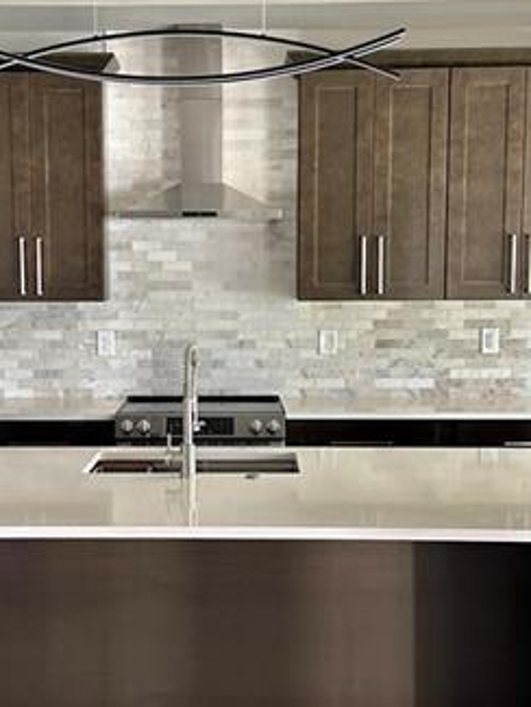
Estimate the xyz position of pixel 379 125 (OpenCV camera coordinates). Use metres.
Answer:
(0.52, -1.06, 4.93)

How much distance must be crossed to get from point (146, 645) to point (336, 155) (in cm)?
265

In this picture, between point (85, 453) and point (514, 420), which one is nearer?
point (85, 453)

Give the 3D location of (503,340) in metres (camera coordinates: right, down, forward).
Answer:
(1.19, -0.06, 5.38)

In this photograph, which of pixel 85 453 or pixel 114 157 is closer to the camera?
pixel 85 453

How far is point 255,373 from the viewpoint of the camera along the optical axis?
17.4 feet

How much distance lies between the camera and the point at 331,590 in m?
3.12

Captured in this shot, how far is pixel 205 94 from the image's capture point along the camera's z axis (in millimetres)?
5076

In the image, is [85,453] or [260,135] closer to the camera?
[85,453]

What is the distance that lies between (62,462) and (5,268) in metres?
1.78

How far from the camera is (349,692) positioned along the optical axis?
10.3ft

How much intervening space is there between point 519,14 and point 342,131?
3.04ft

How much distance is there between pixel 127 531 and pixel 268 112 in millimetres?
3167

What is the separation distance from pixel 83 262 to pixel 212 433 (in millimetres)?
1032

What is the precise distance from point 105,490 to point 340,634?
0.82m

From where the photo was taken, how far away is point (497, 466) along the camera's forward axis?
3390 millimetres

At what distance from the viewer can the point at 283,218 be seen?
5.23 m

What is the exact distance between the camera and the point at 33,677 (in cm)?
311

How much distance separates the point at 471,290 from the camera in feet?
16.5

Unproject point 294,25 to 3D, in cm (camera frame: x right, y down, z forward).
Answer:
(13, -154, 497)

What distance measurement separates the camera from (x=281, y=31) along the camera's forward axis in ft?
17.0
